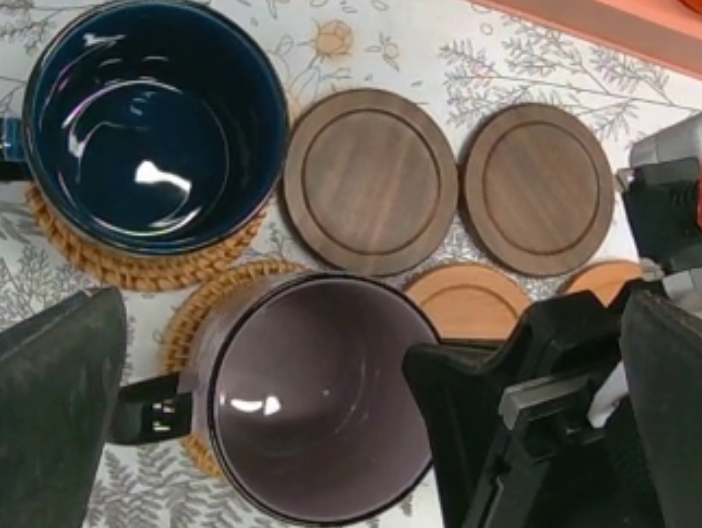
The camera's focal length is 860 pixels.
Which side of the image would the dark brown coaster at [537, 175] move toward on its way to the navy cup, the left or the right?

left

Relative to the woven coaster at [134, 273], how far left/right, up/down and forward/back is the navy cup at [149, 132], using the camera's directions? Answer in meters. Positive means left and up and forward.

[-0.007, 0.060, -0.002]

